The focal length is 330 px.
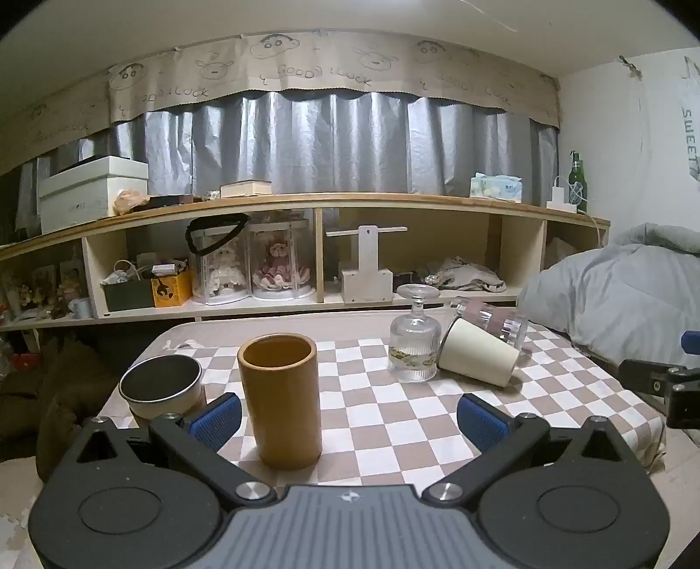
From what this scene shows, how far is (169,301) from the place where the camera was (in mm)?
849

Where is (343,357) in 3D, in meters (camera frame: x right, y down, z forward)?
(-0.009, 0.058, 0.509)

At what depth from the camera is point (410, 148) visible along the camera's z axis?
3.353 feet

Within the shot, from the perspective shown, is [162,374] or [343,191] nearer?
[162,374]

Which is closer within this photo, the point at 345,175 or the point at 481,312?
the point at 481,312

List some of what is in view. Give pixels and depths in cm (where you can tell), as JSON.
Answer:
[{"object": "checkered cloth", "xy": [385, 420], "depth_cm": 36.6}, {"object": "clear cup", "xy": [492, 320]}, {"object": "cream paper cup", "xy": [479, 357], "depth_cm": 41.1}, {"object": "tan cylinder cup", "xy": [280, 401], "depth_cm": 26.1}, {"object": "inverted stemmed glass", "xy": [414, 339]}, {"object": "dark-lined metal cup", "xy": [161, 385], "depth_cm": 28.8}]

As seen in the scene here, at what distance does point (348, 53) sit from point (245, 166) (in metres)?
0.543

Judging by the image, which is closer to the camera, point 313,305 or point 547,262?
point 313,305

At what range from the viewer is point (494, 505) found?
5.2cm

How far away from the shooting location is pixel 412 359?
432mm

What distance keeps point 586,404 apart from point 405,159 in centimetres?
97.2

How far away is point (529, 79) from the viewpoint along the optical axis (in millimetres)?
924

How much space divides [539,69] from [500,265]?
3.022ft

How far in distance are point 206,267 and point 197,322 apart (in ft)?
0.501

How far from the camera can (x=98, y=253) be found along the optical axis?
76.0 centimetres

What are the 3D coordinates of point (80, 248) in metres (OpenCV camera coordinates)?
(-0.921, -0.247, 0.823)

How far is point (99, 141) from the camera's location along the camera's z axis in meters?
0.842

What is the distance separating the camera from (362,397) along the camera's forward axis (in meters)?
0.410
